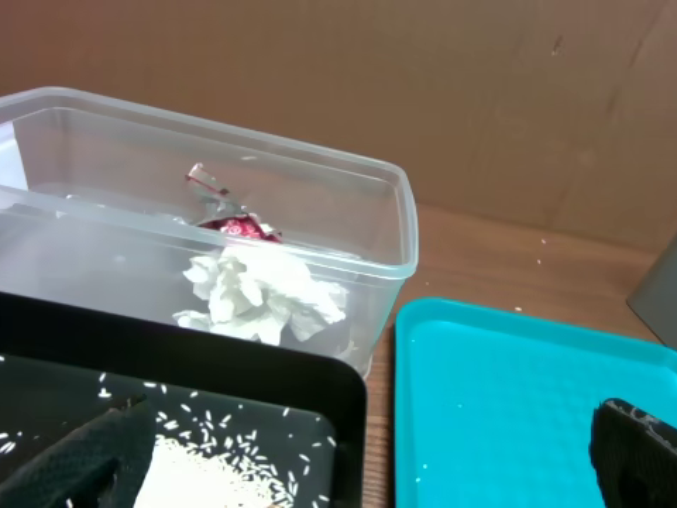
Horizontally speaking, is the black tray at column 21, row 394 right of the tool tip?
no
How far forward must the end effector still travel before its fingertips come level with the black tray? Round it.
12 centimetres
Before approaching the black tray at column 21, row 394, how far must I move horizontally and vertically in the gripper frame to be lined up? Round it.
left by 20 centimetres and down by 11 centimetres
